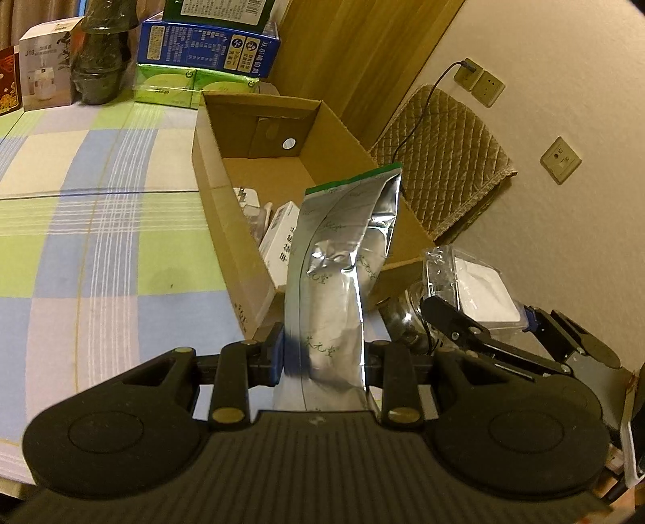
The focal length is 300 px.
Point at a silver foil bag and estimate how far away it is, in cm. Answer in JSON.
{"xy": [339, 278], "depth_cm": 12.3}
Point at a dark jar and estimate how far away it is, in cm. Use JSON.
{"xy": [101, 69], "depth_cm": 37.6}
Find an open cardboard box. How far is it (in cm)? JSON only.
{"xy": [218, 190], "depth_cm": 31.2}
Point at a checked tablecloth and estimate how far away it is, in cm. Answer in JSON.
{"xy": [101, 226], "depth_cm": 32.7}
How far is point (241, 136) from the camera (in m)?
0.46
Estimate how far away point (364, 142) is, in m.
1.05
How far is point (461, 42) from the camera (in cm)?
67.4
